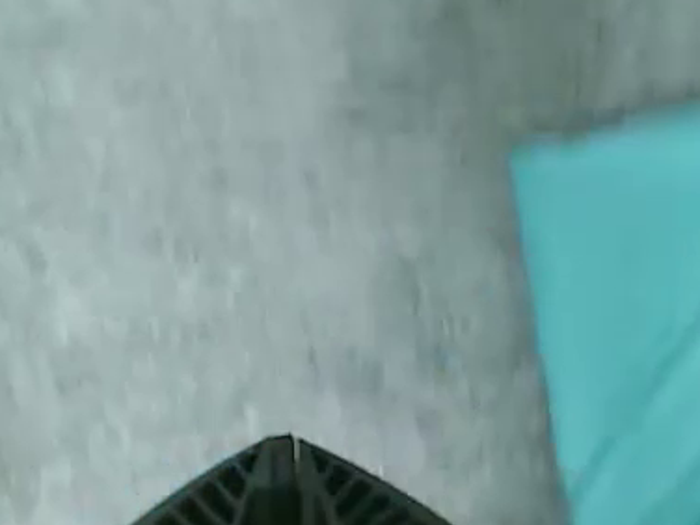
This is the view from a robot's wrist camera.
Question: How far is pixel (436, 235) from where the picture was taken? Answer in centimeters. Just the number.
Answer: 24

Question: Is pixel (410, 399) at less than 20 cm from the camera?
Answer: Nope

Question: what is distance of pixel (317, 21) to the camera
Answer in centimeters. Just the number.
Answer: 24

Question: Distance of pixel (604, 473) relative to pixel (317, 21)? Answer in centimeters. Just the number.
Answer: 15

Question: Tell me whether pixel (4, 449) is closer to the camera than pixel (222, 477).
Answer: Nope

